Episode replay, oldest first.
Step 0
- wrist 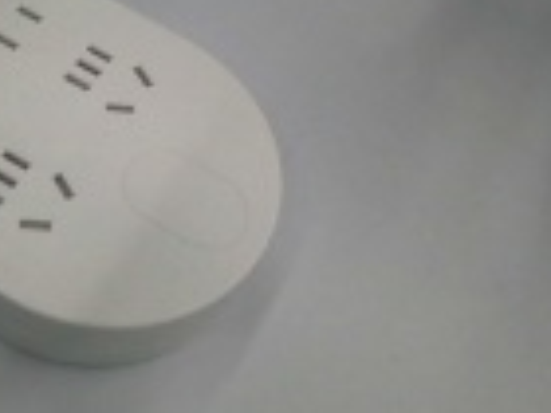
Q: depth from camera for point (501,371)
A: 10.7 inches.
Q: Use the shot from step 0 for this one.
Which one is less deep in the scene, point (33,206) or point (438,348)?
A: Point (33,206).
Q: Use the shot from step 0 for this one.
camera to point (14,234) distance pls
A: 8.2 inches.
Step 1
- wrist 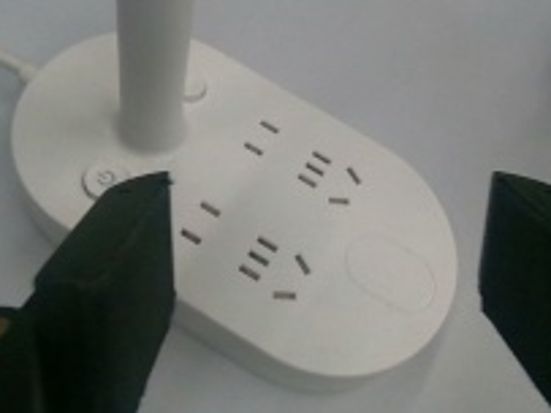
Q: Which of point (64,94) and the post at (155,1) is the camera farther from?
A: Point (64,94).
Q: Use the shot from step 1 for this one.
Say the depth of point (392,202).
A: 9.1 inches.
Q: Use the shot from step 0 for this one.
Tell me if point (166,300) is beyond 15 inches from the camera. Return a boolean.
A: False
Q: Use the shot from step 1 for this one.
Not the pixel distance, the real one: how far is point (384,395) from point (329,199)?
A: 3.1 inches.
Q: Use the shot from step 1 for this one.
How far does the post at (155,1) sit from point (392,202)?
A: 4.7 inches.
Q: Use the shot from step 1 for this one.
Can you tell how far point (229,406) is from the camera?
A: 8.5 inches.
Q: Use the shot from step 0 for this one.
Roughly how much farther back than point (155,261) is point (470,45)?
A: 4.6 inches.
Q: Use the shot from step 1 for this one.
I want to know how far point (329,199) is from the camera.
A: 8.9 inches.
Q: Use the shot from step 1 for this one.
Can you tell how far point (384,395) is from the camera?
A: 9.0 inches.
